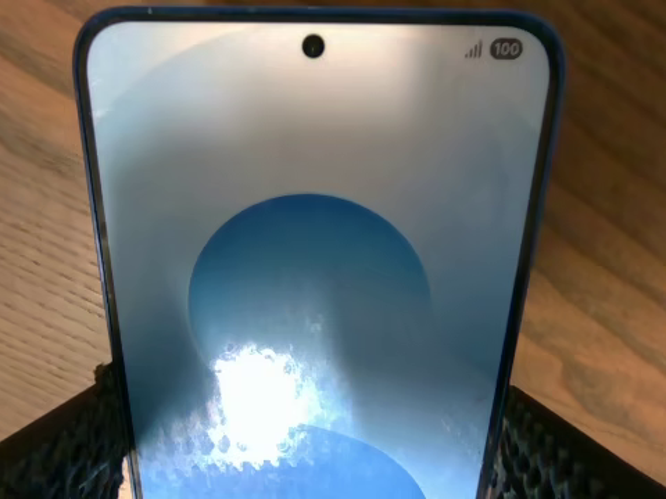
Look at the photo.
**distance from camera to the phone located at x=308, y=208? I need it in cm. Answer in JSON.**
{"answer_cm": 7.6}

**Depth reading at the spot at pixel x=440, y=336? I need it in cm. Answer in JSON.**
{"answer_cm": 8.3}

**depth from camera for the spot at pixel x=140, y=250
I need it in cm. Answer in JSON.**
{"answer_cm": 7.8}

